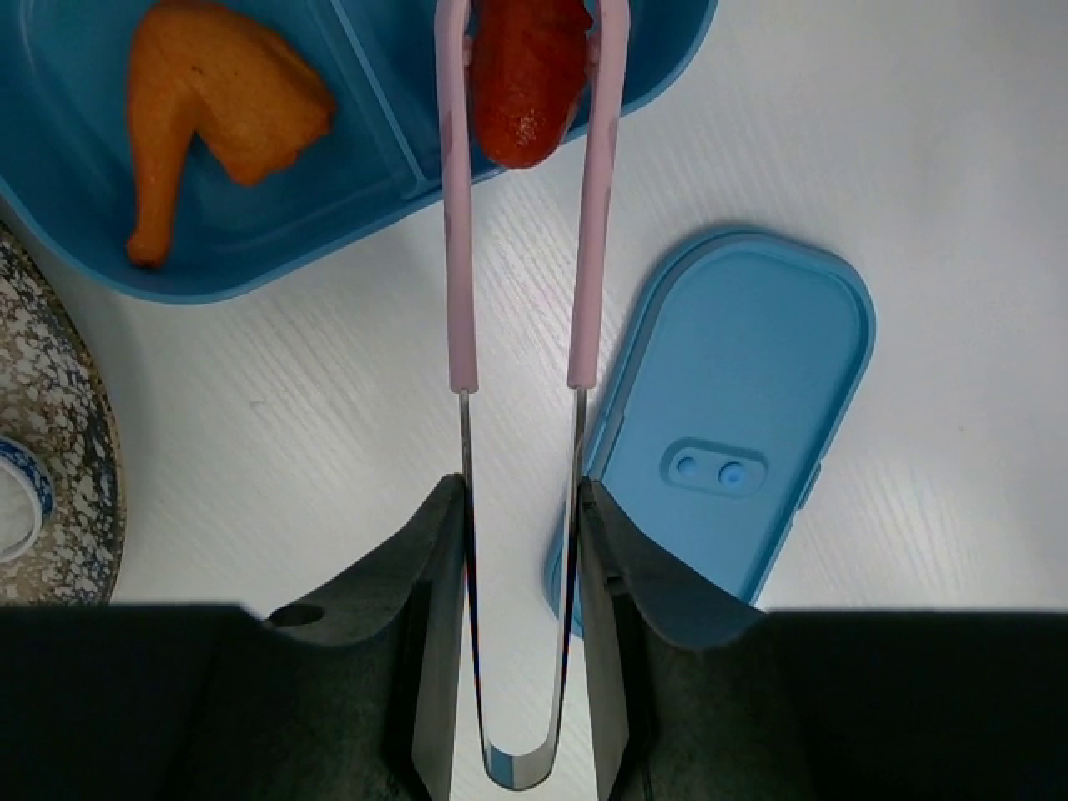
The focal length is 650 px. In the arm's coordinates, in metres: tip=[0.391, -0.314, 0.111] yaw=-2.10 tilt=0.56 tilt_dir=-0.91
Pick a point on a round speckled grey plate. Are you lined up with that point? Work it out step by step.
Round speckled grey plate: at (54, 401)
Where the gripper would land: (471, 370)
Gap right in the image ≈ -0.131 m
Gap up in the image ≈ 0.000 m
Image right, in the arm's axes = (cos(yaw), sin(yaw)) = (cos(-2.10), sin(-2.10)) = (-0.505, -0.863)
Image up, in the arm's axes = (-sin(yaw), cos(yaw)) = (0.863, -0.505)
Move = gap right × image right + gap up × image up = -0.131 × (-0.505, -0.863) + 0.000 × (0.863, -0.505) = (0.066, 0.113) m
New position = tip + move = (0.391, -0.314) + (0.066, 0.113) = (0.457, -0.201) m
Length of the move = √(0.066² + 0.113²) = 0.131 m
Lined up (within 0.02 m)? 0.131 ≥ 0.02, so no
